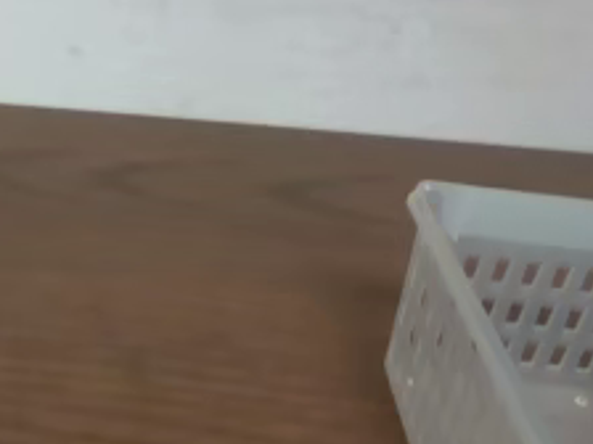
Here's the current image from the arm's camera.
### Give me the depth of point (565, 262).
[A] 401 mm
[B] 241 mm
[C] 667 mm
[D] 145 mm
A

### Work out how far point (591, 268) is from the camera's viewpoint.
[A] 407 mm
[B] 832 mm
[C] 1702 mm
A

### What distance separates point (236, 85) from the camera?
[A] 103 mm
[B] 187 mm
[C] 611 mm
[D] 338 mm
C

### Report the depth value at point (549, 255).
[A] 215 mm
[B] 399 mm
B

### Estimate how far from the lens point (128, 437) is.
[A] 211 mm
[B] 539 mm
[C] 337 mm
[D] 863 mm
C

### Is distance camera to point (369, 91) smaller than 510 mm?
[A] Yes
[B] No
B

